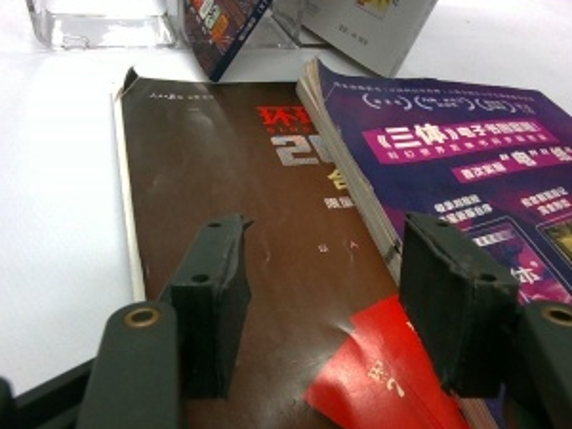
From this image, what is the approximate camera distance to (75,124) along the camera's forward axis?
0.19 m

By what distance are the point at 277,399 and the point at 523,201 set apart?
0.14 metres

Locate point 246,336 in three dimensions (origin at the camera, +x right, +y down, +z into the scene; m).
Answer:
(-0.012, 0.038, 0.128)

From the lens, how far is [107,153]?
0.18 metres

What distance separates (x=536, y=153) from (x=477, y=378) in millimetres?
188

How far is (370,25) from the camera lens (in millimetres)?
267

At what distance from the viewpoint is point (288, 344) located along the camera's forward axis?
12.9 cm

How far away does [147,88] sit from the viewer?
0.21 m

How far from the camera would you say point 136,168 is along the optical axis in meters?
0.17

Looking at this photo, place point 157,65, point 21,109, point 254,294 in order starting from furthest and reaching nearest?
point 157,65
point 21,109
point 254,294

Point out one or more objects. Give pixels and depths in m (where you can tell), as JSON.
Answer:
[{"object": "red band", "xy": [374, 378]}, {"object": "brown book", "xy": [269, 199], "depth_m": 0.173}, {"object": "purple book", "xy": [506, 178], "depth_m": 0.199}]

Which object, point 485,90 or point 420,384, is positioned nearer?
point 420,384

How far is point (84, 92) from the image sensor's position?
8.40 inches

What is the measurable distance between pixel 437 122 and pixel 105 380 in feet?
0.70

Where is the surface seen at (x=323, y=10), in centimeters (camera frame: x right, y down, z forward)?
(2.6, -14.4, 28.9)

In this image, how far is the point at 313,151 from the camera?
201 millimetres

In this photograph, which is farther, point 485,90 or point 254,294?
point 485,90

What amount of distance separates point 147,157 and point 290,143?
0.221 feet
